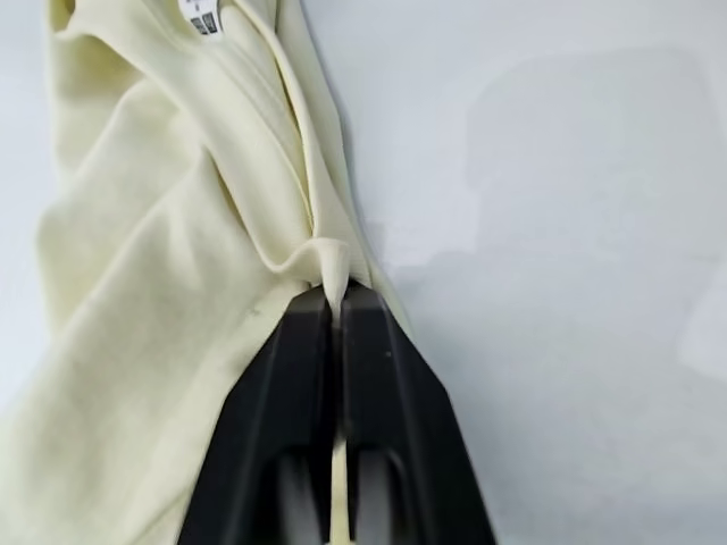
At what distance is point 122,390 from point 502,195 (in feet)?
0.372

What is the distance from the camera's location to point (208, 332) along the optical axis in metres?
0.095

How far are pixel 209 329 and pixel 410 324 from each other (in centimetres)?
5.5

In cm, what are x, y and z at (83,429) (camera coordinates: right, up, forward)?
(-7.3, -3.7, 9.0)

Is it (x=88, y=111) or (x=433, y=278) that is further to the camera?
(x=88, y=111)

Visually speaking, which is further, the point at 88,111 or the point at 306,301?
the point at 88,111

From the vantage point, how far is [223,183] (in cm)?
10.4

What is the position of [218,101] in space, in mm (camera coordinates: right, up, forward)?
(-43, 56, 104)

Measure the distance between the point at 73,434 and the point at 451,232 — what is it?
0.373ft

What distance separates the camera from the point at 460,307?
0.295 ft

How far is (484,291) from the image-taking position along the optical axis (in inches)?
3.50

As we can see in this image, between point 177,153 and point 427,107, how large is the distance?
0.079 metres

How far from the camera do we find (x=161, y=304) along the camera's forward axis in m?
0.096

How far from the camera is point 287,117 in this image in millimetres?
99

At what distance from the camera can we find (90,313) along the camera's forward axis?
9.5 centimetres

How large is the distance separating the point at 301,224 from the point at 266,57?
0.053 m

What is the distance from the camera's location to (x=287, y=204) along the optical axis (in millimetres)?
97

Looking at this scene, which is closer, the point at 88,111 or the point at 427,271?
the point at 427,271

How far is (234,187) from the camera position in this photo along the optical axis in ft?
0.322

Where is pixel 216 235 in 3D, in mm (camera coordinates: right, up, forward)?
(-42, 15, 99)

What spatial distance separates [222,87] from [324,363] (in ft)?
0.299
